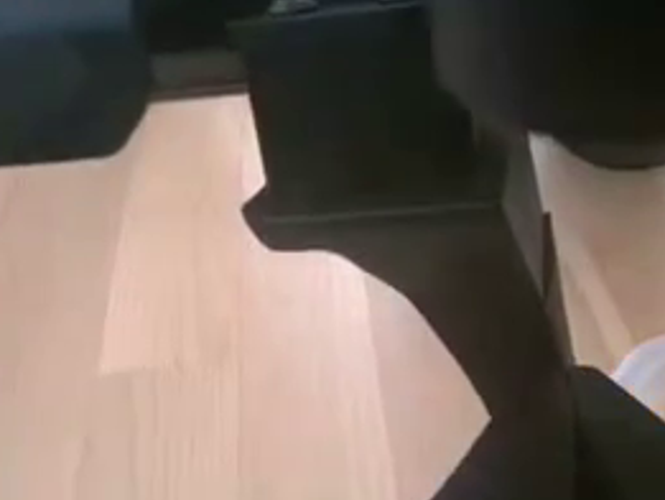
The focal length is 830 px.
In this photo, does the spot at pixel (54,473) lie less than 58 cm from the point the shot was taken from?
yes
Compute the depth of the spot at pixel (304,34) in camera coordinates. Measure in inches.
The spot at pixel (304,34) sits about 3.8 in away.
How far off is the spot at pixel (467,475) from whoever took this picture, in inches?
Its depth is about 2.8 in.
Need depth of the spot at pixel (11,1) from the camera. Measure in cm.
That's 9.8 cm.
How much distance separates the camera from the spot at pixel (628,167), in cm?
About 39.9 cm from the camera.
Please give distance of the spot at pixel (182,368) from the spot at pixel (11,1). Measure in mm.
About 218 mm.
